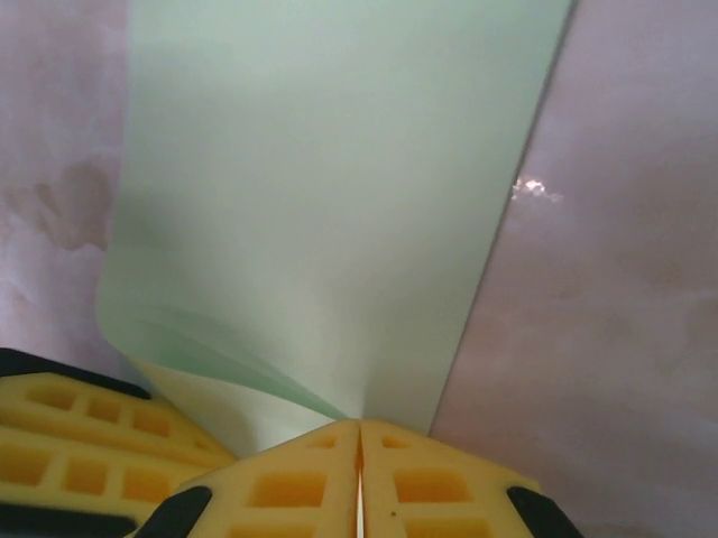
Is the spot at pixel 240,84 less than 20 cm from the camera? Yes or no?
Yes.
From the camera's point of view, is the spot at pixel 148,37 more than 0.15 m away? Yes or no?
No.
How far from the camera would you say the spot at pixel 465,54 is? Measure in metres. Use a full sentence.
The camera sees the spot at pixel 465,54 at a depth of 0.069 m.
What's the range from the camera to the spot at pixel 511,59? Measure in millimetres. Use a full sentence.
The spot at pixel 511,59 appears at a camera distance of 66 mm.
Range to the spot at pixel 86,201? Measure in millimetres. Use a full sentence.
Measured from the camera, the spot at pixel 86,201 is 125 mm away.
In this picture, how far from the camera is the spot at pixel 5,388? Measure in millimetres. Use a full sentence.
Relative to the camera, the spot at pixel 5,388 sits at a depth of 96 mm.
